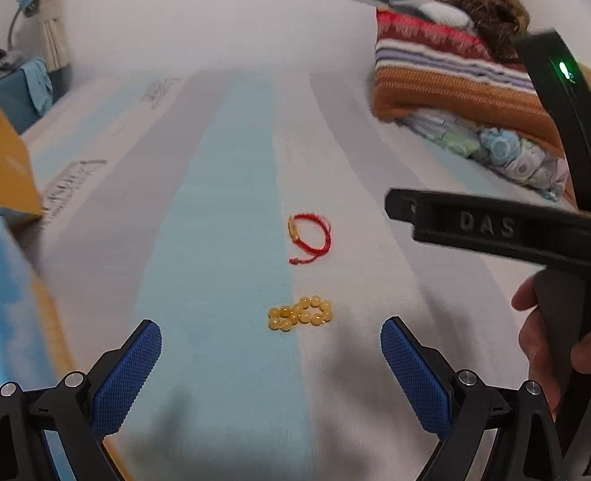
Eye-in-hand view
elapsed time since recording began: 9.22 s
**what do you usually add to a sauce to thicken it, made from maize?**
cornflour (cornstarch)

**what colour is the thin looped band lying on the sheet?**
it's mostly red.

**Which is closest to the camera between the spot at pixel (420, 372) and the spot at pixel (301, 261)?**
The spot at pixel (420, 372).

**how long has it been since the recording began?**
9.22 s

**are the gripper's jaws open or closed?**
open

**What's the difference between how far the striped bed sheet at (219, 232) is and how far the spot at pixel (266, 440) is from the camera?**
~148 millimetres.

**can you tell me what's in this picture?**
a gripper with blue pads is held over a striped sheet with a small beaded item and a thin looped band lying on it, and some folded fabrics are piled at the back.

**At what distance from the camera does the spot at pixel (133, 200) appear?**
~337 millimetres.

